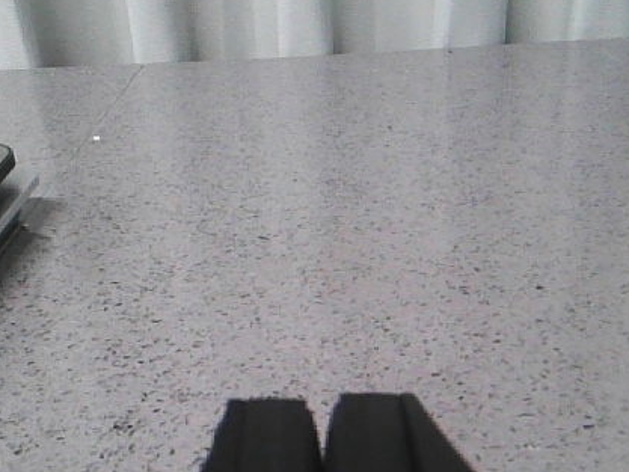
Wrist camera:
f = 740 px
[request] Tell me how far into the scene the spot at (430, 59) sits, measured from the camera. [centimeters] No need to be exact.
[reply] About 63 centimeters.
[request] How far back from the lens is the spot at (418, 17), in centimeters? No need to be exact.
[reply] About 68 centimeters.
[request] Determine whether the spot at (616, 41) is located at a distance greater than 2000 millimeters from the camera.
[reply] Nope.
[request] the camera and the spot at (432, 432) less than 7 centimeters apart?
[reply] Nope.
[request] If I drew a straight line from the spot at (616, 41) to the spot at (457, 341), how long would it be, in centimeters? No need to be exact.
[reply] About 48 centimeters.
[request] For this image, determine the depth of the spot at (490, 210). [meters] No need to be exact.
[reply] About 0.37 meters.
